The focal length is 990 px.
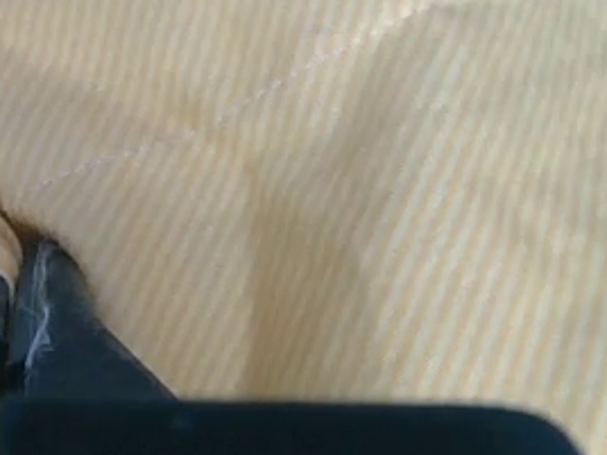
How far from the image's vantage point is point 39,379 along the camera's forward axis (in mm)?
88

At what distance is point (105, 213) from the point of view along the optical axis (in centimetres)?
16.8

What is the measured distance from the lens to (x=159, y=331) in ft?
0.537

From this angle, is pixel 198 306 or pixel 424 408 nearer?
pixel 424 408

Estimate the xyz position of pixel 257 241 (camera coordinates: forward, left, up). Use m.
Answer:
(0.173, 0.009, -0.002)

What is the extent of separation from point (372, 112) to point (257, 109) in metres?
0.020

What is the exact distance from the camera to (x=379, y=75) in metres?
0.178

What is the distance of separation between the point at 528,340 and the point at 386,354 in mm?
23

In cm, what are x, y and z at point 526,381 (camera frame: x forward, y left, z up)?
(16.7, -3.3, -2.4)

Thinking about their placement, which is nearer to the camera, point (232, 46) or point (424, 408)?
point (424, 408)

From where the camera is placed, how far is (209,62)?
17.7 cm

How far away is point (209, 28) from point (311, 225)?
1.59 inches

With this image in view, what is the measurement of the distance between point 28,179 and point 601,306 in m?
0.097

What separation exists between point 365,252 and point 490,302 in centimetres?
2.1

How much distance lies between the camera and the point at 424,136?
0.175 metres

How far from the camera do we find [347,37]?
0.179 metres

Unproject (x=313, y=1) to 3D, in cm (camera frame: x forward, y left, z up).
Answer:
(18.0, -0.1, 4.1)

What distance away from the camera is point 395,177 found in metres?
0.173

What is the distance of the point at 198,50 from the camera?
177 millimetres

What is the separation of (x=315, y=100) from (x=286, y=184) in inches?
0.63
